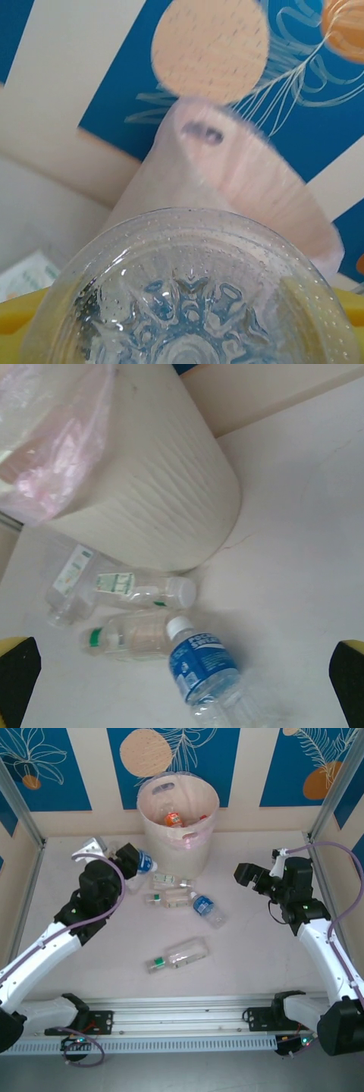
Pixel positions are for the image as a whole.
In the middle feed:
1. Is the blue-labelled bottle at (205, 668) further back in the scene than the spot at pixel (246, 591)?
No
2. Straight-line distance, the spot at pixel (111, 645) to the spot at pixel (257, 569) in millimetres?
208 mm
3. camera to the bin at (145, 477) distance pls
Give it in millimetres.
285 mm
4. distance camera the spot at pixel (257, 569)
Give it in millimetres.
371 mm
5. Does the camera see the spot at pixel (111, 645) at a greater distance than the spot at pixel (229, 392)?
No
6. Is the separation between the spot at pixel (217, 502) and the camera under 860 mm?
Yes
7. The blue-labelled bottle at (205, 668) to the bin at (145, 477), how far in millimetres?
194 mm
